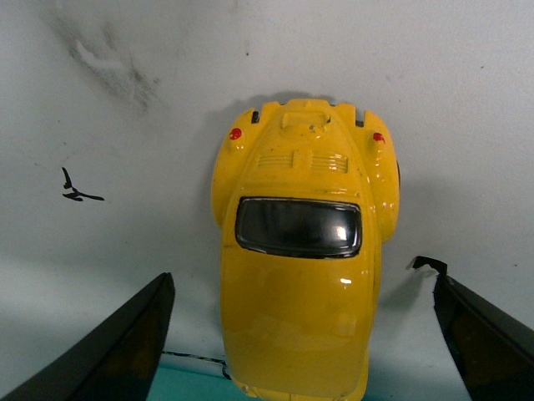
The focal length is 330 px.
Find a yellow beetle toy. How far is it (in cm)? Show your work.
Location: (302, 226)
Edge pixels: (222, 249), (380, 249)
Span in the image = 380 − 222 = 158 px
True span ≈ 3.6 cm
Distance = focal length × true span / span in the image = 330 × 3.6 / 158 = 7.5 cm
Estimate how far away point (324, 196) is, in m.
0.069
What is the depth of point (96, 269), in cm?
12.7
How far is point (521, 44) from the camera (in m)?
0.075
